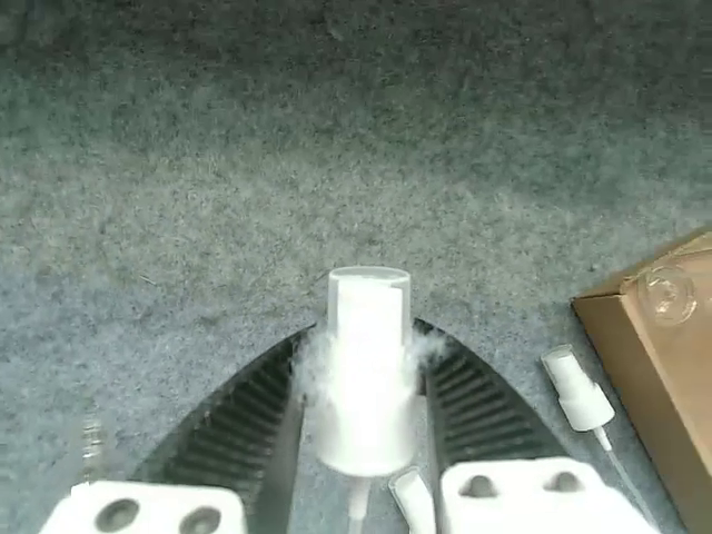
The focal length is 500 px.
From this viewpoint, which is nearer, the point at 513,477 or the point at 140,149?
the point at 513,477

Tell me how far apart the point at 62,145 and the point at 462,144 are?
20.2 cm

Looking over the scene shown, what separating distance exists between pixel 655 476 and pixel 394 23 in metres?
0.291

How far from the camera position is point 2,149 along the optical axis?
230 mm

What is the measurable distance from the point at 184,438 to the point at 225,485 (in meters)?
0.013

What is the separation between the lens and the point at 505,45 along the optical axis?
11.55 inches

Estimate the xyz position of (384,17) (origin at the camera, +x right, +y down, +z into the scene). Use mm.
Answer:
(16, -137, 279)

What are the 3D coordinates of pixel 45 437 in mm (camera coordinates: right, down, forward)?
(-135, 75, 219)

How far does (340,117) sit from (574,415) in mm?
198

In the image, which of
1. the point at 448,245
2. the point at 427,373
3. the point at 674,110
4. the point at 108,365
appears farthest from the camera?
the point at 674,110

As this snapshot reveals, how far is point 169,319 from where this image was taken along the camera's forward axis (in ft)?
0.776

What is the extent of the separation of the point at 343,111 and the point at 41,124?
145 mm

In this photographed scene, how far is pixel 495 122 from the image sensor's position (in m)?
0.287

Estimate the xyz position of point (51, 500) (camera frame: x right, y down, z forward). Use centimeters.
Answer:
(-13.1, 10.2, 21.6)

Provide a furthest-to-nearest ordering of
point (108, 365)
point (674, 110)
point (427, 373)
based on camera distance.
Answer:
1. point (674, 110)
2. point (108, 365)
3. point (427, 373)

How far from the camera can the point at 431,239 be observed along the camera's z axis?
0.270 m

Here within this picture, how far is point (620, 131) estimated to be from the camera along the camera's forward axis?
0.305 m

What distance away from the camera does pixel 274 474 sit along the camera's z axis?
0.282 ft

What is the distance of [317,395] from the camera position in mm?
109

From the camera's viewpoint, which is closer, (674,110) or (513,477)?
(513,477)

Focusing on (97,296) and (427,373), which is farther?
(97,296)

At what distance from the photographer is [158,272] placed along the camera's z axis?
238 mm

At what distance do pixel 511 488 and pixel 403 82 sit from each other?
0.794 feet
